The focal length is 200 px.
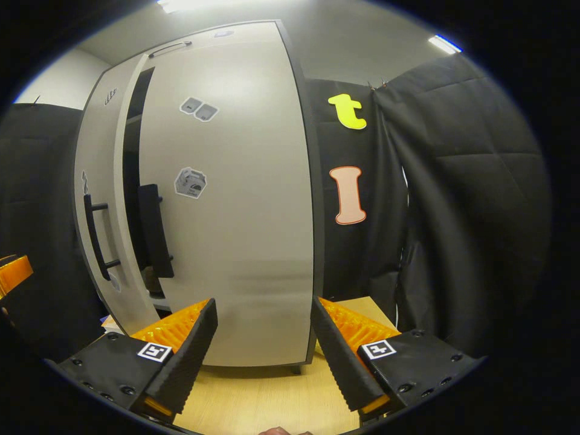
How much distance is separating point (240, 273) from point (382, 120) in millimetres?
1205

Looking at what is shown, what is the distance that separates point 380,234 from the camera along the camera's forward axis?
0.951 meters

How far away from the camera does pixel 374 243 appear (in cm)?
96.6

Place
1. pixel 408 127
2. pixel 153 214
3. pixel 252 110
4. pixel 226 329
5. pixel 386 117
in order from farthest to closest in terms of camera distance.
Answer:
pixel 386 117 > pixel 408 127 > pixel 226 329 > pixel 252 110 > pixel 153 214

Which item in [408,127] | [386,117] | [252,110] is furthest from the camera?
[386,117]

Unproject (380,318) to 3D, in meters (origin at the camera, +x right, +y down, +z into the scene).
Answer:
(0.382, 0.451, 0.618)

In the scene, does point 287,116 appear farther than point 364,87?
No

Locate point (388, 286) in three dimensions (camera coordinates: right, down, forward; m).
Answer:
(0.551, 0.410, 0.894)

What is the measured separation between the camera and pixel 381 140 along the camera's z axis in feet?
3.115

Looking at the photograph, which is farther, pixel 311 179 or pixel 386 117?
pixel 386 117

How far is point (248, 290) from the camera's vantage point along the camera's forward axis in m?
0.280

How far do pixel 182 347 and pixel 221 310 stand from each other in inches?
9.70

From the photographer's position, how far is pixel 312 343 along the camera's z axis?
315 mm

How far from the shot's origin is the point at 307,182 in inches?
10.43

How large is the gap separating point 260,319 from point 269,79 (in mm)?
455

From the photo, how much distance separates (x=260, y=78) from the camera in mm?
228

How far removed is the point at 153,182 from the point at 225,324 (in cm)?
29.8

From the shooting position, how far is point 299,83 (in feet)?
0.787

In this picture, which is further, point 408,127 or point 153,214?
point 408,127

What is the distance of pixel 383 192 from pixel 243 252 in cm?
91.8

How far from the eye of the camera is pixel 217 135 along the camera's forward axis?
0.783 feet

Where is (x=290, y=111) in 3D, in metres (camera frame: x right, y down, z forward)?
(0.006, -0.177, 0.246)

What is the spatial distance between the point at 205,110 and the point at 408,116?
1003 mm
